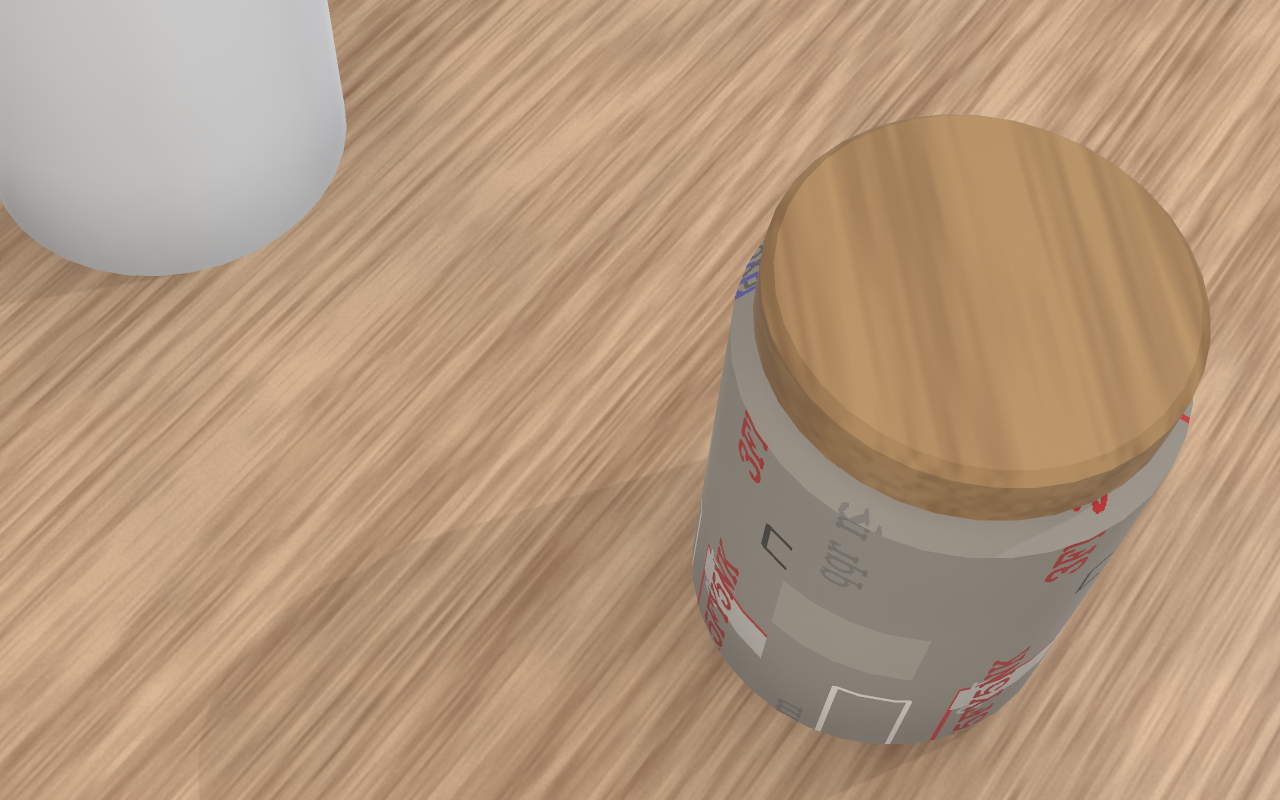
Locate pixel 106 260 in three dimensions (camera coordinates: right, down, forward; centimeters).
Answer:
(-12.7, -3.3, 39.4)

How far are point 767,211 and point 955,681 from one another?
14.8 cm

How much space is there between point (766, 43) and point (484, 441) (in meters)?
0.14

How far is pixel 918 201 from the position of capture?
0.899 feet

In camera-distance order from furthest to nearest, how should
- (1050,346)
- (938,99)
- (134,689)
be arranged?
(938,99), (134,689), (1050,346)

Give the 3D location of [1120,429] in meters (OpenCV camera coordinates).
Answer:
(0.074, 0.005, 0.253)

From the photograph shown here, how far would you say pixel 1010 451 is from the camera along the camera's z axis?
25.0cm

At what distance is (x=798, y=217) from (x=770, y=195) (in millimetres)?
150

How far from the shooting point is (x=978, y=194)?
0.28 meters

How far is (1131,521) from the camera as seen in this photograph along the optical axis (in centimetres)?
27.6

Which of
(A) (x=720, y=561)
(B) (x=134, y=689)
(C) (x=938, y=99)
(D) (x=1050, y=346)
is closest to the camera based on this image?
(D) (x=1050, y=346)

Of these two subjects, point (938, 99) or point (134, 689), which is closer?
point (134, 689)

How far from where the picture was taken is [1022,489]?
9.84 inches

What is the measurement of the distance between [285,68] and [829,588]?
0.572 feet

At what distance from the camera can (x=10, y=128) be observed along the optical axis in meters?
0.36

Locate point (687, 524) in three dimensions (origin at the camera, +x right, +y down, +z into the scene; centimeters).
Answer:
(1.1, 2.8, 37.0)

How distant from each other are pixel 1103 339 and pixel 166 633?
0.20 meters

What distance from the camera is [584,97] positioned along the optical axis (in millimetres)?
433

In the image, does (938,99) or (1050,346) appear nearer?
(1050,346)

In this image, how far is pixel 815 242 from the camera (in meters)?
0.27

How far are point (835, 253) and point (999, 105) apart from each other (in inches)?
7.48

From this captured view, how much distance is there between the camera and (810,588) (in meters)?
0.29
